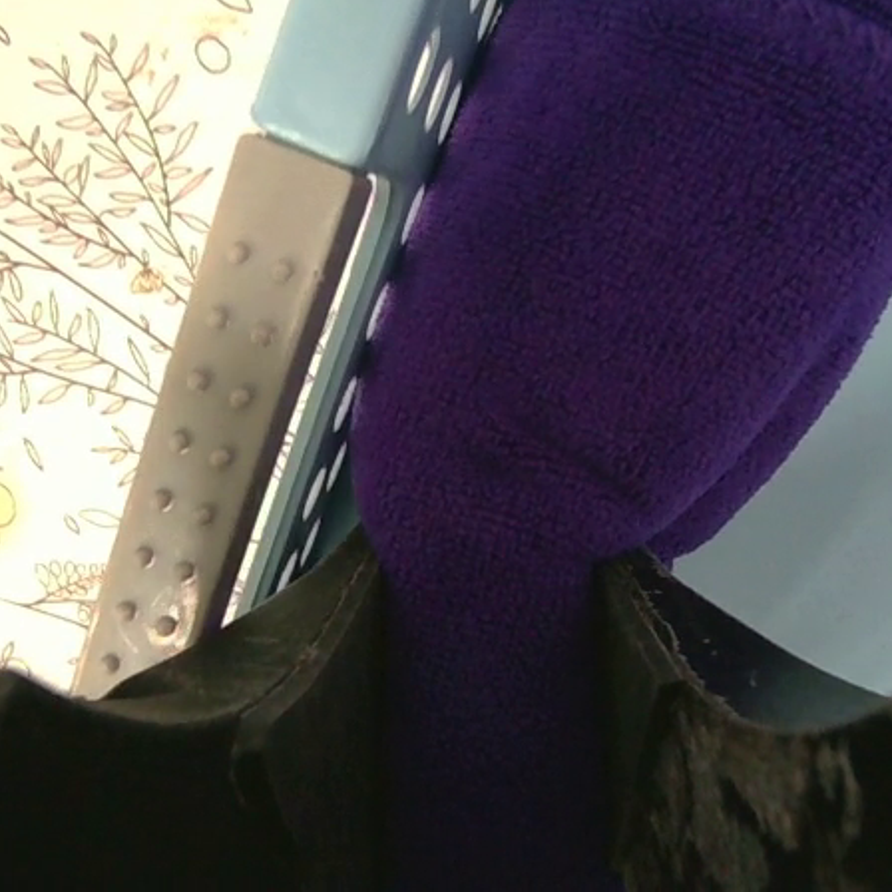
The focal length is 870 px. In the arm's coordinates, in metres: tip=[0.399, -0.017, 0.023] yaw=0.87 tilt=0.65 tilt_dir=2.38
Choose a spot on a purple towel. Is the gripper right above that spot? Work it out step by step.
Purple towel: pixel (685, 186)
Where the gripper would land: (492, 524)
Offset right in the image ≈ 0.024 m
Offset up in the image ≈ 0.055 m
Image right, in the arm's axes = (cos(yaw), sin(yaw)) = (cos(0.87), sin(0.87)) = (0.645, 0.764)
Image up, in the arm's axes = (-sin(yaw), cos(yaw)) = (-0.764, 0.645)
Move = offset right × image right + offset up × image up = 0.024 × (0.645, 0.764) + 0.055 × (-0.764, 0.645) = (-0.027, 0.054) m
Target = tip + move = (0.399, -0.017) + (-0.027, 0.054) = (0.372, 0.037) m
Length of the move = √((-0.027)² + 0.054²) = 0.060 m
Lined up (within 0.02 m)? 0.060 ≥ 0.02, so no
